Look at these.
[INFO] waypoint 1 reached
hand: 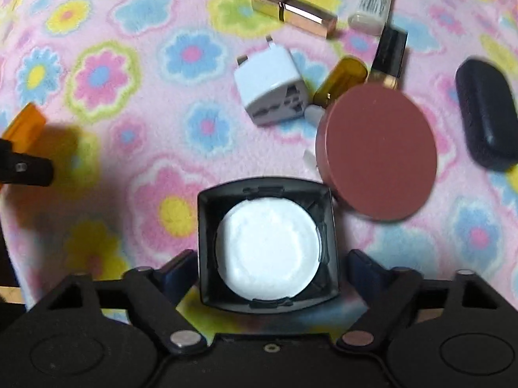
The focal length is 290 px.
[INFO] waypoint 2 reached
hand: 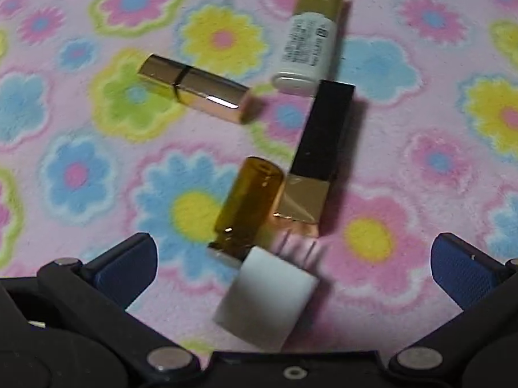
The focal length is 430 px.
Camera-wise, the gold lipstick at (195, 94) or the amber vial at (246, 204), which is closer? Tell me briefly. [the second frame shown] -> The amber vial.
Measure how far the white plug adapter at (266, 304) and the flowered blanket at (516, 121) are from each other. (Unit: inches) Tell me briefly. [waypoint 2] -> 7 inches
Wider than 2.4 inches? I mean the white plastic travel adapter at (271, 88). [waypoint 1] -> Nope
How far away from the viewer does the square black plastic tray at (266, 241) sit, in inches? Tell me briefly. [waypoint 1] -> Roughly 5 inches.
